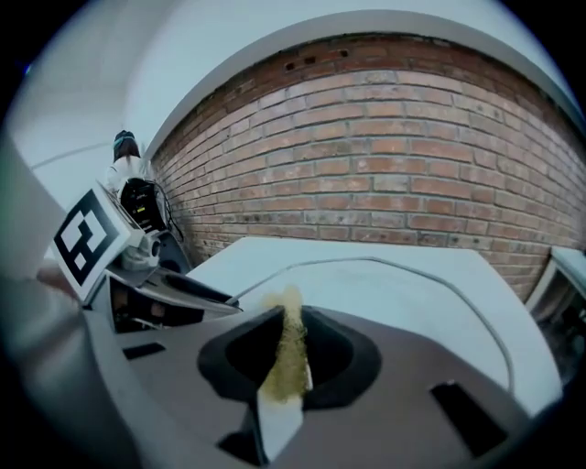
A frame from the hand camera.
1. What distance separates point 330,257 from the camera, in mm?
Around 337 millimeters.
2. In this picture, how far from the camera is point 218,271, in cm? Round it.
Around 34 centimeters.
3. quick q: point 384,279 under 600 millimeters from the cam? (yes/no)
Yes.
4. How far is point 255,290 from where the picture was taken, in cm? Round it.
Around 27 centimeters.
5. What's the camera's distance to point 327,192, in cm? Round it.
Around 46 centimeters.
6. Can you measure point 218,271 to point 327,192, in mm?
Around 417 millimeters.
